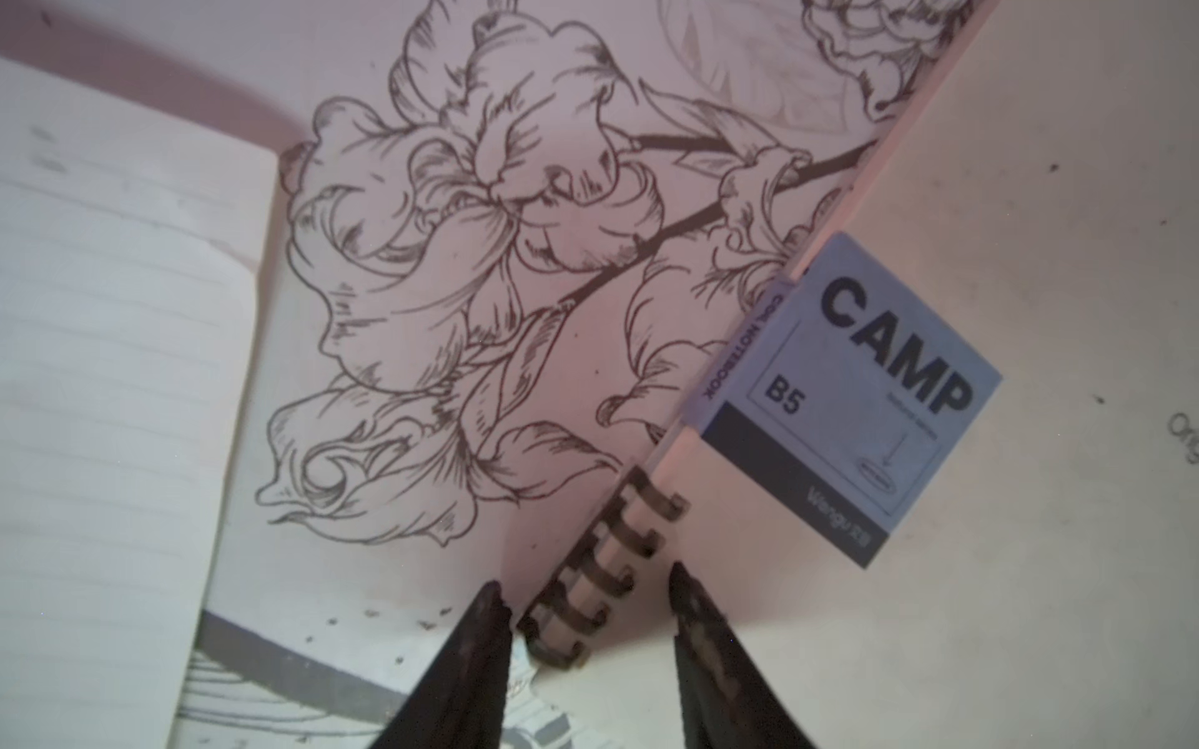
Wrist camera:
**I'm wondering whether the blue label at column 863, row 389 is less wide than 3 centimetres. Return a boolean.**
false

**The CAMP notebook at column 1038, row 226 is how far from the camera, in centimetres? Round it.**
10 centimetres

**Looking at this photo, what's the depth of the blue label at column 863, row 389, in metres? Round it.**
0.10 metres

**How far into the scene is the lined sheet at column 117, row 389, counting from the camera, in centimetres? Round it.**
9 centimetres

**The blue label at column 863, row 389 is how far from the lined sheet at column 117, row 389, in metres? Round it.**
0.17 metres

